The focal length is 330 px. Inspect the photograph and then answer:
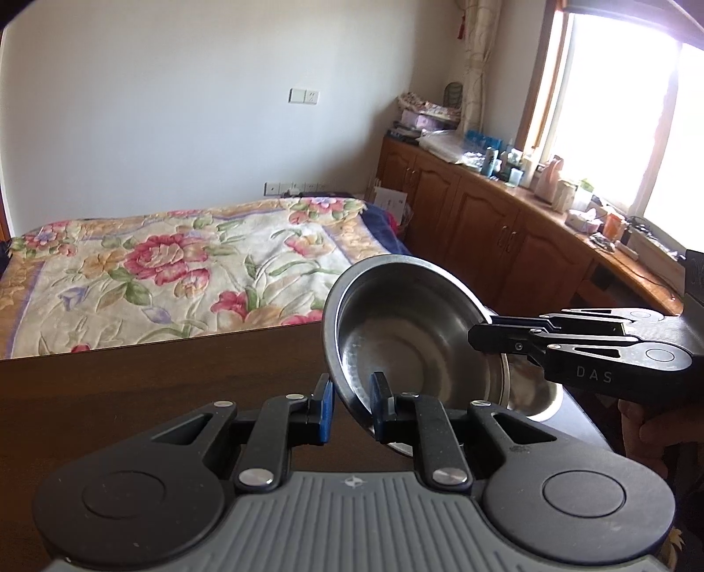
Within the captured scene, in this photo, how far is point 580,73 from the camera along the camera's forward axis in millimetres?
1101

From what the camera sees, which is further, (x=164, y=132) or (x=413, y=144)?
(x=413, y=144)

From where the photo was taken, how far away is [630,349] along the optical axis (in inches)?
5.00

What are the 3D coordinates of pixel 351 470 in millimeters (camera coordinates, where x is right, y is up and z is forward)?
(-4, -123, 232)

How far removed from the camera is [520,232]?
121.5cm

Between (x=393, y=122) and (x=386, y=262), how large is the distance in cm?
204.4

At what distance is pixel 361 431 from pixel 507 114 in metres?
1.89

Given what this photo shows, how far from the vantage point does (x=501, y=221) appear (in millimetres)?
1292

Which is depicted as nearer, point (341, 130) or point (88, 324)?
point (88, 324)

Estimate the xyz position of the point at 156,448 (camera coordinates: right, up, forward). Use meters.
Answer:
(-0.048, -0.034, 0.064)

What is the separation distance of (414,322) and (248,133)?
1787 millimetres

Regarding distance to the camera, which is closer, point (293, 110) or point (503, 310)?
point (503, 310)

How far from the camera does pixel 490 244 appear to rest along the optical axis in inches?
53.95

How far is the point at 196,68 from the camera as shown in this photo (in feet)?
3.96

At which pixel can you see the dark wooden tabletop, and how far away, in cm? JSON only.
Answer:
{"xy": [154, 387], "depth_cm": 24.5}

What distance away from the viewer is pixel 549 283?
1.13 m

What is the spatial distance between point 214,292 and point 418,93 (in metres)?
1.86

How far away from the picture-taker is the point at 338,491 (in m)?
0.06
